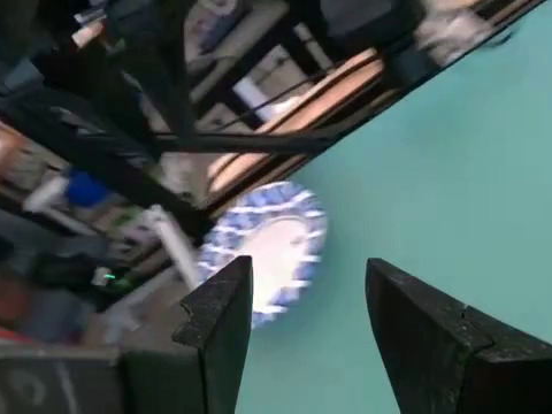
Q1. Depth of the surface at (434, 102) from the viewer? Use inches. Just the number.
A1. 17.4

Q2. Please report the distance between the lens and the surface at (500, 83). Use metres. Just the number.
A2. 0.395

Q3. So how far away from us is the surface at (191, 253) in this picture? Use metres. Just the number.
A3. 0.522

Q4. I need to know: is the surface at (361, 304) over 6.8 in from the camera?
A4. yes

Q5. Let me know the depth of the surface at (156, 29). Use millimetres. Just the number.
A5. 162

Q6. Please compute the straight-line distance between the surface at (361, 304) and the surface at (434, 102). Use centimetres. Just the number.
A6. 25.4

